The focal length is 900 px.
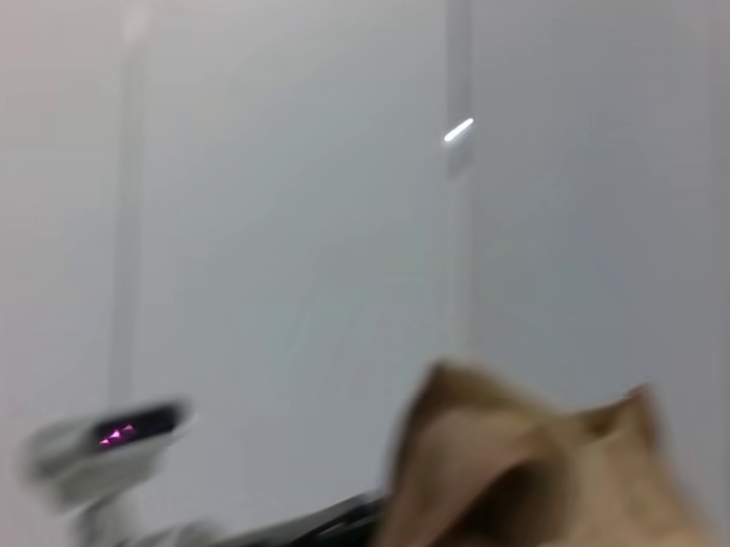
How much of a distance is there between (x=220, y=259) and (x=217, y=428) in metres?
0.180

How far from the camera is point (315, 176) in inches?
40.60

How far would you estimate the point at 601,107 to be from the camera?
0.928 meters

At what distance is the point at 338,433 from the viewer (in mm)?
1011

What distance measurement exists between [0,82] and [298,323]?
38.4 centimetres

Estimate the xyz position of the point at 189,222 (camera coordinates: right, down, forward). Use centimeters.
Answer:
(-18.6, -5.4, 96.3)

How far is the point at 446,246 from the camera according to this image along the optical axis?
109.8 centimetres

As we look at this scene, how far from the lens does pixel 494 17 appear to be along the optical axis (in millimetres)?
1084

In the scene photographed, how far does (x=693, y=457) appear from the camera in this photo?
80.2cm

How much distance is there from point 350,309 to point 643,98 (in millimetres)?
391

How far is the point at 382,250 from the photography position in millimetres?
1059

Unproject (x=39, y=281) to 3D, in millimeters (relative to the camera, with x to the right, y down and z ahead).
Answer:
(-316, 8, 892)

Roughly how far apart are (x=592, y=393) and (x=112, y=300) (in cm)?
49.6

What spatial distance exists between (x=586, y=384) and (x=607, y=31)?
1.192ft

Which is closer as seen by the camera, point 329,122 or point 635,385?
point 635,385

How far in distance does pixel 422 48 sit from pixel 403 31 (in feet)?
0.102

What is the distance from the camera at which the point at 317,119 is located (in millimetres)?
1039

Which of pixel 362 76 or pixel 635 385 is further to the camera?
pixel 362 76

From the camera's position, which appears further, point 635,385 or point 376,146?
point 376,146

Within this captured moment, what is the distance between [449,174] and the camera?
1.112m

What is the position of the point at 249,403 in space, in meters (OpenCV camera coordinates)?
(-0.124, 0.140, 0.971)
